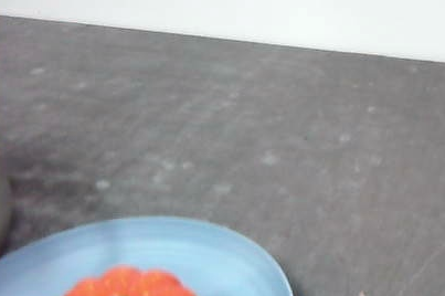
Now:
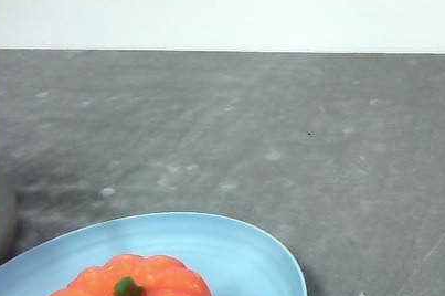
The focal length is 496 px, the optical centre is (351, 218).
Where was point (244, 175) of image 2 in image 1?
[239, 178]
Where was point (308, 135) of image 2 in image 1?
[305, 140]
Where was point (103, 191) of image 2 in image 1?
[97, 184]
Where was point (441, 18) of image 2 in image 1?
[444, 27]
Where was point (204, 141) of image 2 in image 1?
[201, 138]
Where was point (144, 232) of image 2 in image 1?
[138, 234]
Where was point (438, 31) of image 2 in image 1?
[441, 39]
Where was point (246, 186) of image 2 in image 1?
[241, 190]
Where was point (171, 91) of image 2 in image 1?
[170, 79]
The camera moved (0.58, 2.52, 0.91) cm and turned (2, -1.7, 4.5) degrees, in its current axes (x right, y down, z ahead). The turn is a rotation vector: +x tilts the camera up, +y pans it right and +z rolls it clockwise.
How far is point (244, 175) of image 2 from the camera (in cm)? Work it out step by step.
Match in image 1: (239, 178)
Lens distortion: small
With the camera's turn undone = (239, 178) rotated by (-2, 1.7, -4.5) degrees = (252, 204)
Shift in y = 204 − 175 = 29 px
Pixels from centre = 204 − 218 = -14 px
Depth = (focal length × move down − pixels from centre × move ahead) ÷ shift = (496 × 2.52 − (-14) × 0.91) ÷ 29 = (1249.92 − (-12.74)) ÷ 29 = 1262.66 ÷ 29 = 43.5 cm
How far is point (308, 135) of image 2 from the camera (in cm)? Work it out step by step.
Match in image 1: (305, 140)
Lens distortion: small
With the camera's turn undone = (305, 140) rotated by (-2, 1.7, -4.5) degrees = (315, 161)
Shift in y = 161 − 135 = 26 px
Pixels from centre = 161 − 218 = -57 px
Depth = (focal length × move down − pixels from centre × move ahead) ÷ shift = (496 × 2.52 − (-57) × 0.91) ÷ 26 = (1249.92 − (-51.87)) ÷ 26 = 1301.79 ÷ 26 = 50.1 cm
